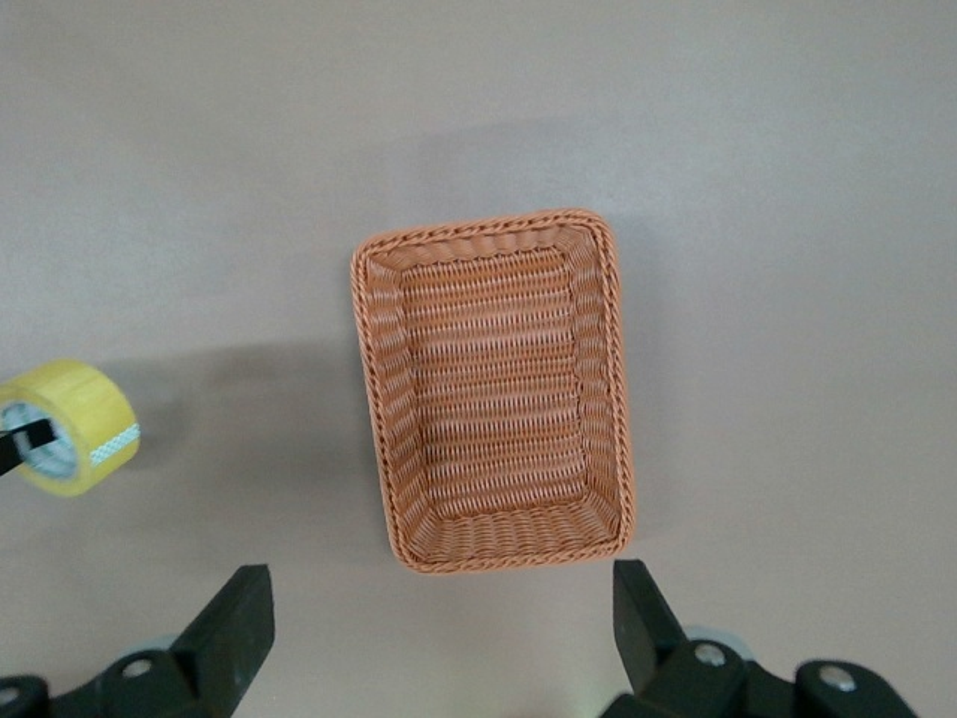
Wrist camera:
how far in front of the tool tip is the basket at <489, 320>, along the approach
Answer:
43.6 centimetres.
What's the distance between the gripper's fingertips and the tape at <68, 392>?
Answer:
38.9 centimetres.
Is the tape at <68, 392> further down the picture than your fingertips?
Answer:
No.
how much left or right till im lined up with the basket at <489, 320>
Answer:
Right by 2.2 centimetres.
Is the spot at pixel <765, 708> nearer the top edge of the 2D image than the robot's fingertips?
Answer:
No.
